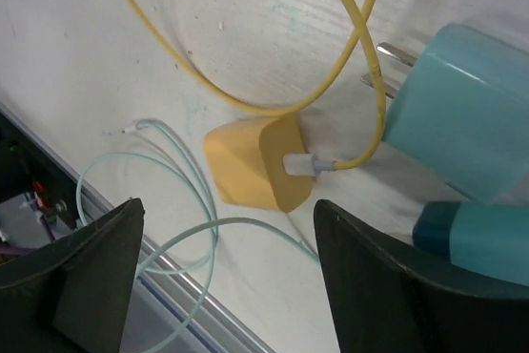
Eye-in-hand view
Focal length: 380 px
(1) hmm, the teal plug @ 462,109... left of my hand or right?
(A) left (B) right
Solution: B
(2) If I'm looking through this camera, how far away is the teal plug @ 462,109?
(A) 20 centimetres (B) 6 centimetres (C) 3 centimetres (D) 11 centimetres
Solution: D
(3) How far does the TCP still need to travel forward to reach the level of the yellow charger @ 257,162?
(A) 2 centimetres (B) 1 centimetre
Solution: A
